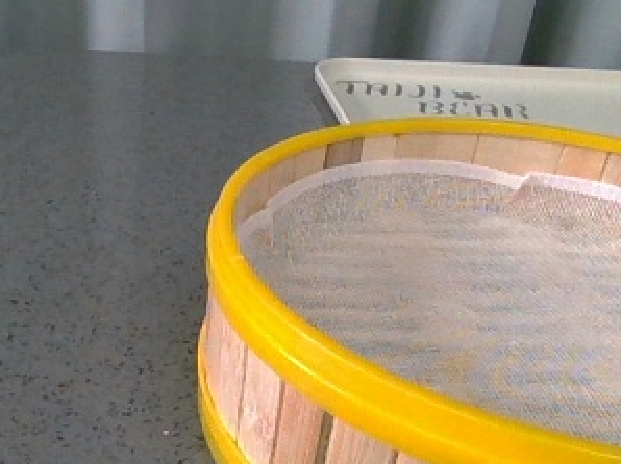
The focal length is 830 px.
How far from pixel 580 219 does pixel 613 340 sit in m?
0.089

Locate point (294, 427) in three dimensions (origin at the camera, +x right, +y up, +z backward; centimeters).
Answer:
(-0.4, -5.1, -21.3)

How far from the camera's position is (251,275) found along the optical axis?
0.231 m

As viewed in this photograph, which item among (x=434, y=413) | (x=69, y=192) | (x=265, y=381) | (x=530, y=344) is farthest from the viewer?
(x=69, y=192)

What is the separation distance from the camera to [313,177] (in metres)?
0.341

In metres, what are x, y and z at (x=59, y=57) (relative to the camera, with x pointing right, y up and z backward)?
(-0.199, 0.139, -0.657)

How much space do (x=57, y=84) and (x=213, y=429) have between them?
0.413 metres

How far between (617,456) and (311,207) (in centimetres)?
18.0

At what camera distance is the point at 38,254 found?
361 millimetres

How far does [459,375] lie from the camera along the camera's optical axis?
0.268 meters

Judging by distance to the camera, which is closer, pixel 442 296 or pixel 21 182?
pixel 442 296

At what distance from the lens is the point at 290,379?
20.8 cm

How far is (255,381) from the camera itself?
0.223 meters

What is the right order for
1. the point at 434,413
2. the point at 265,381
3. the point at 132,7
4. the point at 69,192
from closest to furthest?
the point at 434,413 < the point at 265,381 < the point at 69,192 < the point at 132,7

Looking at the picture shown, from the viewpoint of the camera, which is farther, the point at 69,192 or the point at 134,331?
the point at 69,192

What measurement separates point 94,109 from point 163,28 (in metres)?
0.165

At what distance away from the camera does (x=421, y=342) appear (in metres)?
0.283

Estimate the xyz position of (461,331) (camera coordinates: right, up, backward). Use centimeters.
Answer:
(5.1, -3.5, -29.3)

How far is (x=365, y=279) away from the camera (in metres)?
0.317

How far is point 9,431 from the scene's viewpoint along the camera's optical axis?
25.4cm

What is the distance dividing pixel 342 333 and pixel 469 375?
0.042 m

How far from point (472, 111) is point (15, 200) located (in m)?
0.359

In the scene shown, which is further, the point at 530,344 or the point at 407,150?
the point at 407,150
